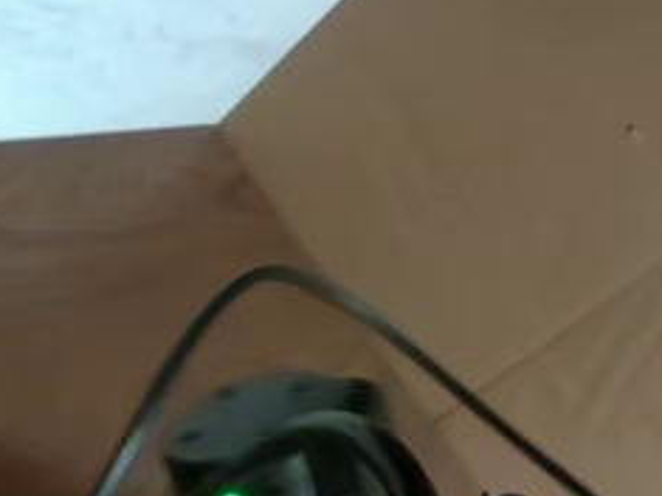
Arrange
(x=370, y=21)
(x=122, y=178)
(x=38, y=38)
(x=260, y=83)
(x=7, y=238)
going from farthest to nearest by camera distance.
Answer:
(x=260, y=83)
(x=370, y=21)
(x=122, y=178)
(x=7, y=238)
(x=38, y=38)

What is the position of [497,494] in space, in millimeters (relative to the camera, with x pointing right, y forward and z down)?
(184, 997, 270)

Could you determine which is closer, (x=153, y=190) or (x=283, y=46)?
(x=153, y=190)

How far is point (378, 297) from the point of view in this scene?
3.348 ft

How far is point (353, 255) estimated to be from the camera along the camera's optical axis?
3.359 feet

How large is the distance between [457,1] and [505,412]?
1.431ft

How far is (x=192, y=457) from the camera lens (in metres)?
0.285

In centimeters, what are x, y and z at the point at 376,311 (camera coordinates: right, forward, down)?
(5.3, 102.5, 7.0)

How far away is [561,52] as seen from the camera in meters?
0.876

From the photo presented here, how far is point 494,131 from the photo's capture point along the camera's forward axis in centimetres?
92.3

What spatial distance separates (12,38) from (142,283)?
0.796 ft

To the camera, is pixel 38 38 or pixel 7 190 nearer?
pixel 38 38

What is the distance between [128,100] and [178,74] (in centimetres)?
5.5

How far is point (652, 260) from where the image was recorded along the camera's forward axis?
0.873m

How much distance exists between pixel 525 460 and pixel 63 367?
0.516 metres

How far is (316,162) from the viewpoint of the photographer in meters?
1.025

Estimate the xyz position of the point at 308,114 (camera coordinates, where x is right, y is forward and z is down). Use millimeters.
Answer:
(-22, 1019, -148)

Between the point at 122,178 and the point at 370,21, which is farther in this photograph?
the point at 370,21

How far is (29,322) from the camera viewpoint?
0.695 m

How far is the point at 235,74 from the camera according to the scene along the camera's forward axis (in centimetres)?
98.0

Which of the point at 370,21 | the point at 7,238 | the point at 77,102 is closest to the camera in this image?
the point at 7,238

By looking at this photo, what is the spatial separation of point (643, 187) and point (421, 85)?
0.829ft

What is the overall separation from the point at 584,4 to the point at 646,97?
10.8 cm
